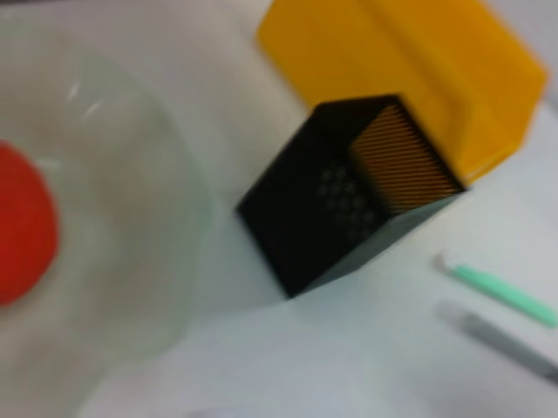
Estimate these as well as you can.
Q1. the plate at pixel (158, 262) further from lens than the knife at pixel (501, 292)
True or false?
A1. false

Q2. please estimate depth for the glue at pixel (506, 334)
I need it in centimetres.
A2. 43.5

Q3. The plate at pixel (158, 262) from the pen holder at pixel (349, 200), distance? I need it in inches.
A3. 4.7

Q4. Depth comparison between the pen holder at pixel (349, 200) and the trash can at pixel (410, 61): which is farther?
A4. trash can

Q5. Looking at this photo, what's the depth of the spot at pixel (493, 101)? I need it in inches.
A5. 18.1

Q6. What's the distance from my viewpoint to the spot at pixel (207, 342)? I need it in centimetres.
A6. 30.4

